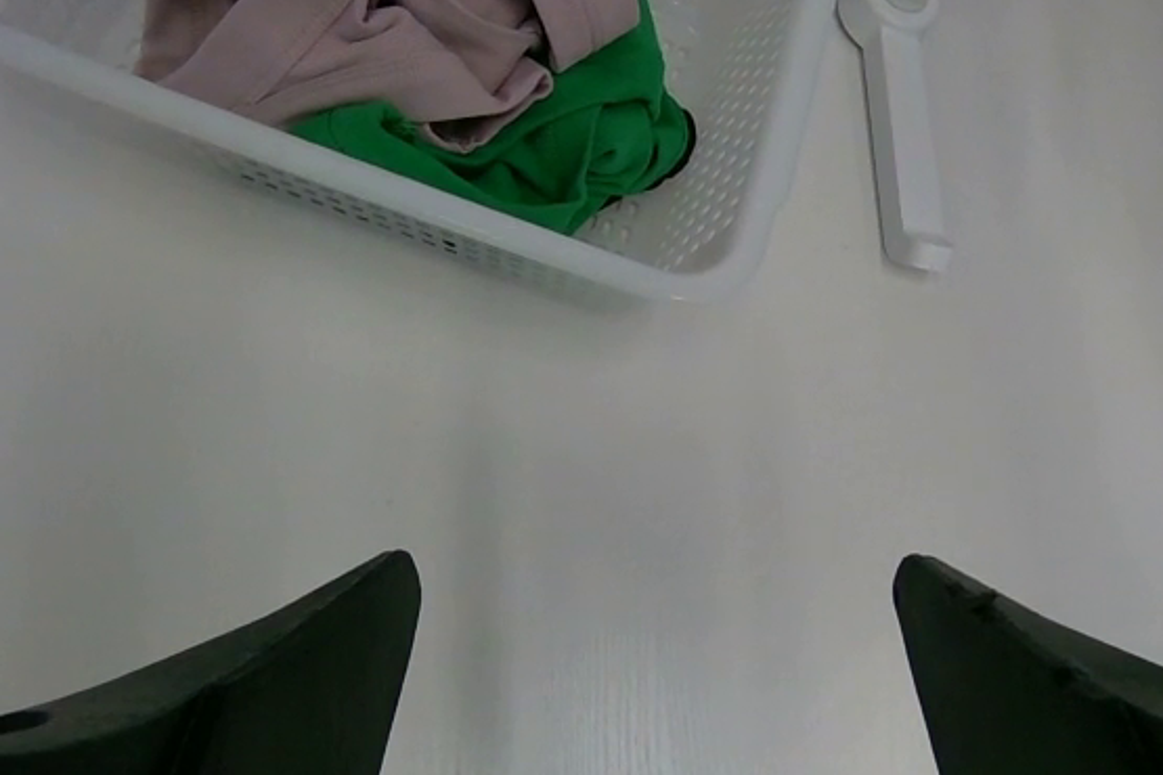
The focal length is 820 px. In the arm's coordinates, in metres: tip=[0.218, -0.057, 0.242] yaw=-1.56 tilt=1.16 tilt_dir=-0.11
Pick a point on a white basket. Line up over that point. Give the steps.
White basket: at (742, 21)
Going straight down, the gripper lands at: (529, 645)
Offset right in the picture ≈ 0.088 m
Offset up in the picture ≈ 0.324 m
Picture right, in the arm's axes = (cos(yaw), sin(yaw)) = (cos(-1.56), sin(-1.56)) = (0.011, -1.000)
Picture up, in the arm's axes = (-sin(yaw), cos(yaw)) = (1.000, 0.011)
Move = offset right × picture right + offset up × picture up = 0.088 × (0.011, -1.000) + 0.324 × (1.000, 0.011) = (0.325, -0.084) m
Goal = tip + move = (0.218, -0.057) + (0.325, -0.084) = (0.543, -0.141) m
Length of the move = √(0.325² + (-0.084)²) = 0.336 m
Lined up to begin with (within 0.02 m)? 0.336 ≥ 0.02, so no
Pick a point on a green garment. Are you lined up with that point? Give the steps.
Green garment: at (608, 137)
Going straight down, the gripper lands at: (529, 645)
Offset right in the picture ≈ 0.011 m
Offset up in the picture ≈ 0.206 m
Picture right, in the arm's axes = (cos(yaw), sin(yaw)) = (cos(-1.56), sin(-1.56)) = (0.011, -1.000)
Picture up, in the arm's axes = (-sin(yaw), cos(yaw)) = (1.000, 0.011)
Move = offset right × picture right + offset up × picture up = 0.011 × (0.011, -1.000) + 0.206 × (1.000, 0.011) = (0.206, -0.009) m
Goal = tip + move = (0.218, -0.057) + (0.206, -0.009) = (0.424, -0.066) m
Length of the move = √(0.206² + (-0.009)²) = 0.206 m
Lined up (within 0.02 m)? 0.206 ≥ 0.02, so no
